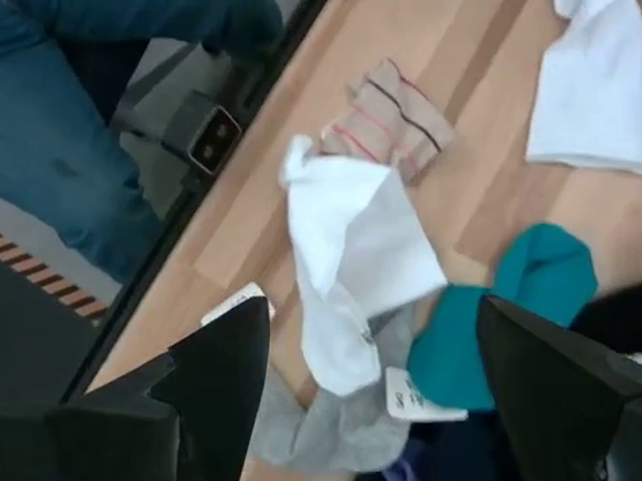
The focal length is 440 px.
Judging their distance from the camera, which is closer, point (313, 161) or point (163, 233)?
point (313, 161)

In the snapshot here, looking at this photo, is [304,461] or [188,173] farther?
[188,173]

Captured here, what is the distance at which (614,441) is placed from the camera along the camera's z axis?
0.060 metres

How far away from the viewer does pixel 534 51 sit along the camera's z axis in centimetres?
32.6

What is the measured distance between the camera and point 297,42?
35.8 centimetres

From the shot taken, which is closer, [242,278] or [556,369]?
[556,369]

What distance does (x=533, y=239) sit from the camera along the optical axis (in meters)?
0.290

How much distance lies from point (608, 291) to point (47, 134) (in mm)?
727

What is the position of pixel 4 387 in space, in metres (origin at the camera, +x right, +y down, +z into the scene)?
(-0.895, 0.416, 1.240)

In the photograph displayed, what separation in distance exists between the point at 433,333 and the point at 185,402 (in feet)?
0.823

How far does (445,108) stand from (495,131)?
0.041 m

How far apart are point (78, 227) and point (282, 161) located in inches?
18.32

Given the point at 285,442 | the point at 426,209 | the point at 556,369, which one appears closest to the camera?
the point at 556,369

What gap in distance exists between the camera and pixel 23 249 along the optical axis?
1322 millimetres

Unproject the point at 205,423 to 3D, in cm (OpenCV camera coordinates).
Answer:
(-1.8, 2.9, 6.8)

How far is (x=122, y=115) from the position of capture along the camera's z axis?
1.195m

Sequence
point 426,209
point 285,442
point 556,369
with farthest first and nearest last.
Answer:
point 426,209, point 285,442, point 556,369

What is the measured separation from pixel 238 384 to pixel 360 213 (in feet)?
0.682

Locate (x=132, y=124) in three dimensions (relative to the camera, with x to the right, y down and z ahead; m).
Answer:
(-0.519, -0.320, 1.213)

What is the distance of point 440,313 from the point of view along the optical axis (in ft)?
0.971

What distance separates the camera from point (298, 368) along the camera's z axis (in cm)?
31.5

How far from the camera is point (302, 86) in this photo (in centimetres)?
35.1

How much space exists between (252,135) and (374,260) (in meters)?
0.142
